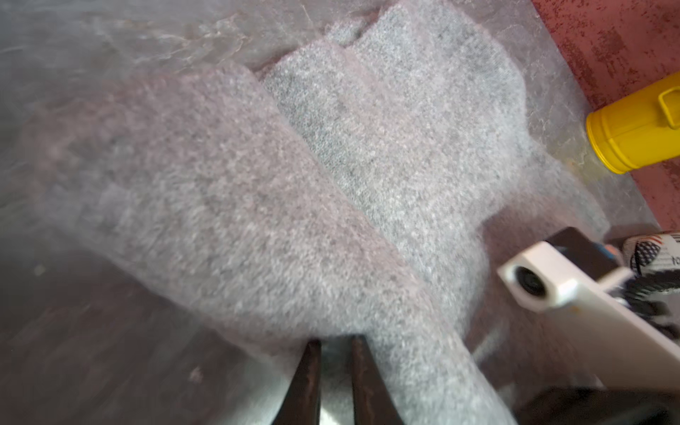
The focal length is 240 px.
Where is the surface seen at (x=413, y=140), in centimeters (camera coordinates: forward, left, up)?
(16.4, -5.2, 4.5)

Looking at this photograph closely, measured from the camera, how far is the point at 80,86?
0.412ft

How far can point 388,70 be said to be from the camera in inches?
7.21

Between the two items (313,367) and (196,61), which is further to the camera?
(196,61)

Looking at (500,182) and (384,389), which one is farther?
(500,182)

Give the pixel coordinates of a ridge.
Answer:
[220, 205]

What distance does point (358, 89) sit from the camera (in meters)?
0.166

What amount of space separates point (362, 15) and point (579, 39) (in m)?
0.442

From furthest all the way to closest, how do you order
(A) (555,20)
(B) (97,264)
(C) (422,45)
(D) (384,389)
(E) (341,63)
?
(A) (555,20) > (C) (422,45) > (E) (341,63) > (B) (97,264) > (D) (384,389)

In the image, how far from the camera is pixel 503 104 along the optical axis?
21.7 centimetres

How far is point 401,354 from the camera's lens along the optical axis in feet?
0.299

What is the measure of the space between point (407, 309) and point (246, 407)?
93mm

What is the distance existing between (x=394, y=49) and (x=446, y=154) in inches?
3.58

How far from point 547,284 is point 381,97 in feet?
0.499

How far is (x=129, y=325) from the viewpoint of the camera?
109 mm

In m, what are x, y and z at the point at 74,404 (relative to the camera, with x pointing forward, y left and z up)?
(0.097, 0.108, -0.074)

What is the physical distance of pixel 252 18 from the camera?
0.577 feet

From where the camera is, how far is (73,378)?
0.099 meters
